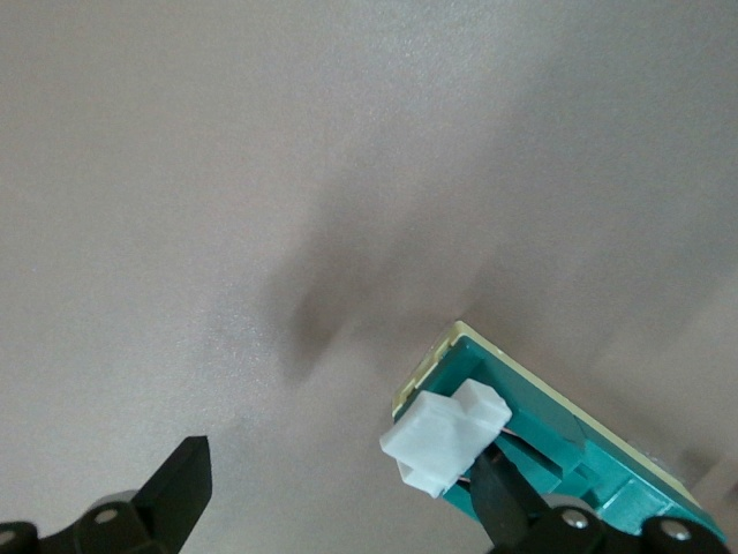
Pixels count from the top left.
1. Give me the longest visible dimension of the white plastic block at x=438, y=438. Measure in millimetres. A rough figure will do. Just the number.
40
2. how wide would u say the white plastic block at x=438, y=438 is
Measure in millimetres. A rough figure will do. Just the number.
25
